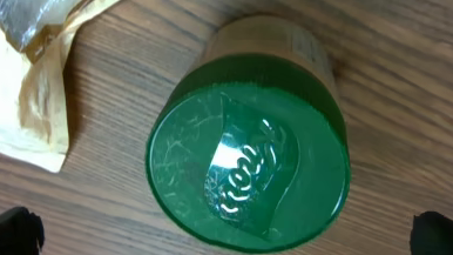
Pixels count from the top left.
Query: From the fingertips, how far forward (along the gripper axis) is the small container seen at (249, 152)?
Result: 2.5 centimeters
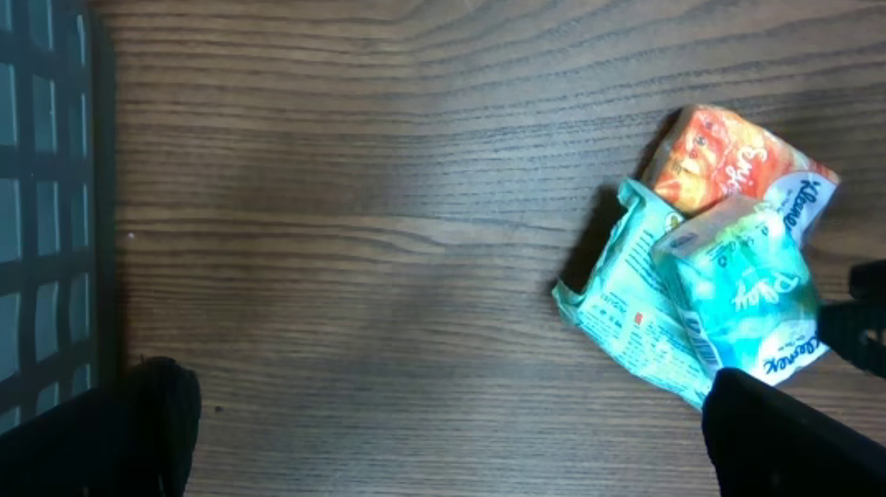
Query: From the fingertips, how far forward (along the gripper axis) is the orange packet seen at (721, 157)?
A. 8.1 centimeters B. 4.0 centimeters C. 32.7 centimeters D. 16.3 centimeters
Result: D.
